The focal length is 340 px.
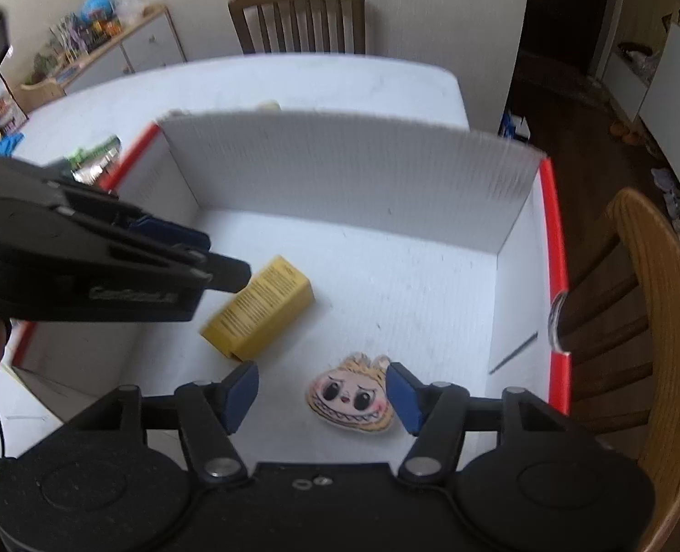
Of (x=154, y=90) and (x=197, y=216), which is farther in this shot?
(x=154, y=90)

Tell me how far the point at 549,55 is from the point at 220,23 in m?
2.412

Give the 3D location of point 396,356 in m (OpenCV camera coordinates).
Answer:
(0.038, 0.054, 0.223)

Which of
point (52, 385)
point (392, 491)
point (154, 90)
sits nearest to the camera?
point (392, 491)

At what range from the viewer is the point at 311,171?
0.236 m

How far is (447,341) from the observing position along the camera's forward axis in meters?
0.225

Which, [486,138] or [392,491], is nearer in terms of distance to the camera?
[392,491]

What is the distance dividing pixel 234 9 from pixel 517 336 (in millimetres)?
1204

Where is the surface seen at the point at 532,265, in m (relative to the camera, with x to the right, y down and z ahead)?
(0.107, -0.007, 0.167)

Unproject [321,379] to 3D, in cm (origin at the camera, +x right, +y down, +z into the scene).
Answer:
(-1.1, 6.0, 19.0)

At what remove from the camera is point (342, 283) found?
0.253 meters

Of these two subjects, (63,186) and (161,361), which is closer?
(63,186)

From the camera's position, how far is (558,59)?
1860 millimetres

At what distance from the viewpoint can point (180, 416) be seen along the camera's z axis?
0.071 m

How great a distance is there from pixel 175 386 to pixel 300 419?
0.097 m

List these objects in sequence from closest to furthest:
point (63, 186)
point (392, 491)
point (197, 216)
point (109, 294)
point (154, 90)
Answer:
1. point (392, 491)
2. point (109, 294)
3. point (63, 186)
4. point (197, 216)
5. point (154, 90)

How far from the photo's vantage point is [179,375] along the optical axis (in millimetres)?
223

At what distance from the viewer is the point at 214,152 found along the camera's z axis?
23.6 centimetres

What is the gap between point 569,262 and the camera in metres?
0.419

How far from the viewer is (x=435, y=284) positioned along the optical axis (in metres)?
0.247

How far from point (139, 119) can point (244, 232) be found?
13.56 inches

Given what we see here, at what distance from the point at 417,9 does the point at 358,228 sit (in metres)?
1.034

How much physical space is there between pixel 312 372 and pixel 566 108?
2.343 m
